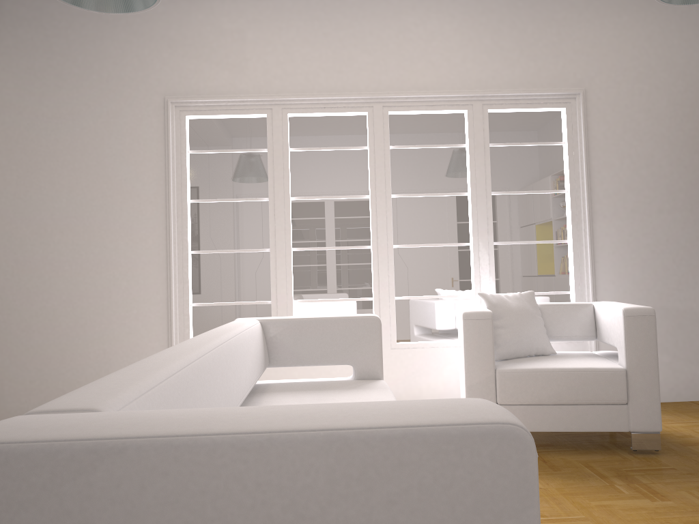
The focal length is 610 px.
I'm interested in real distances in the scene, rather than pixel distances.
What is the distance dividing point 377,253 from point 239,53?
1.93 meters

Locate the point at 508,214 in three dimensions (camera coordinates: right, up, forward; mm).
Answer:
(1274, 279, 4859)

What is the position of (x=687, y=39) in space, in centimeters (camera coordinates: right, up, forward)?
(276, 171, 494)

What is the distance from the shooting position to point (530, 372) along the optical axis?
11.6 ft

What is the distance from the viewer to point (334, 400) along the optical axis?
2.64 m

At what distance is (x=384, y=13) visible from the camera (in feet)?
15.9

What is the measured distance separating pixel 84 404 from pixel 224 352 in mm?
1032

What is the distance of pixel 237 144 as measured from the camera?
4.81 m

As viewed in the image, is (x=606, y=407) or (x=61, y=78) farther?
(x=61, y=78)

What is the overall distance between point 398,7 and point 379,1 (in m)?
0.16

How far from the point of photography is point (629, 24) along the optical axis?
4.93 meters

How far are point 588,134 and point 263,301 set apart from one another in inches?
115

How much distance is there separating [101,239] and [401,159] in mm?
2426

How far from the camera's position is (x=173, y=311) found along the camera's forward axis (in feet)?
15.2

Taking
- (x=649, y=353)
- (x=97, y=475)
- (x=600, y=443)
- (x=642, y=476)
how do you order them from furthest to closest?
(x=600, y=443) → (x=649, y=353) → (x=642, y=476) → (x=97, y=475)

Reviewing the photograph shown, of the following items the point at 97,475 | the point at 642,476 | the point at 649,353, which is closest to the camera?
the point at 97,475

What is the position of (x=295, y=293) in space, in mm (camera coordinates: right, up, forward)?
(-428, -345, 4769)

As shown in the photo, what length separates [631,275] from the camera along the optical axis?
482cm

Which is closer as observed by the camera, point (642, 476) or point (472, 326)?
point (642, 476)

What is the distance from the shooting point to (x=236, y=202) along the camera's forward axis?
188 inches

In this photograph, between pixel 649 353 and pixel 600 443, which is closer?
pixel 649 353

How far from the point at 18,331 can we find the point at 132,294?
35.4 inches

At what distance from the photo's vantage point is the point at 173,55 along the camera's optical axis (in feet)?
15.7
